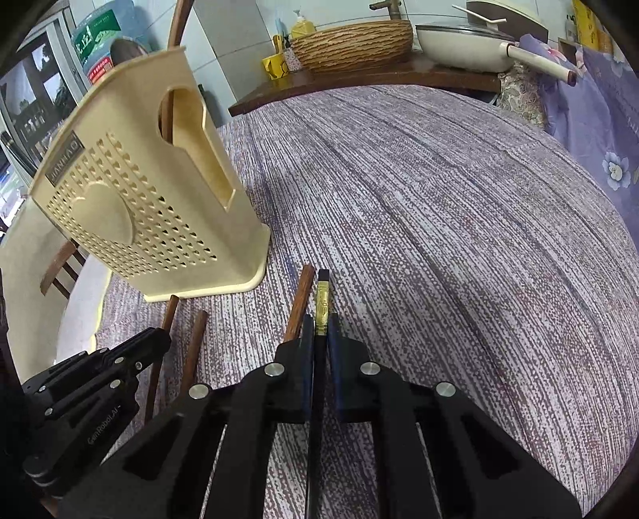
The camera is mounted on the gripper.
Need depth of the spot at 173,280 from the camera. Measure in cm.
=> 16.1 cm
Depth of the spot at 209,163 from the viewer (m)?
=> 0.127 m
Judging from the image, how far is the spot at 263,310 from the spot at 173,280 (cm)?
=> 7.6 cm
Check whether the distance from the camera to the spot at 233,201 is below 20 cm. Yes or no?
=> Yes
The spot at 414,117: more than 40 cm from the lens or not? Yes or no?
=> No
